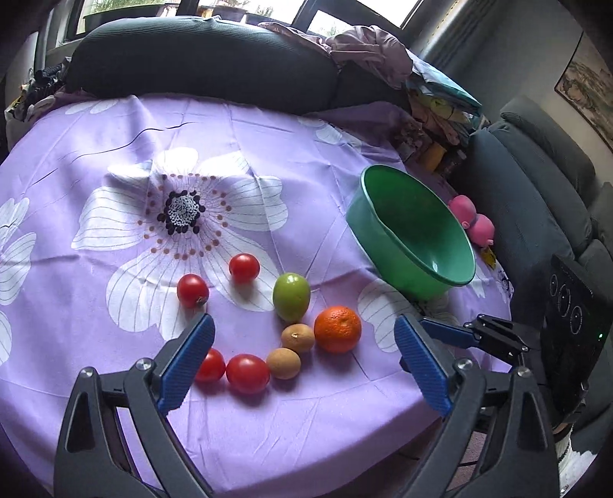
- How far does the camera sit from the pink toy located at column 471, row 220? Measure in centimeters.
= 54.7
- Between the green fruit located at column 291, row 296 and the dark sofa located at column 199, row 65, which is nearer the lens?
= green fruit
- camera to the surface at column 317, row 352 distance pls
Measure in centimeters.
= 19.2
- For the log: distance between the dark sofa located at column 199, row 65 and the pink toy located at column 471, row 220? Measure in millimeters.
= 809
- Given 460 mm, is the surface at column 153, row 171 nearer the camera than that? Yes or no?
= Yes
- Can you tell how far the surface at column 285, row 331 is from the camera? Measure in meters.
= 0.182
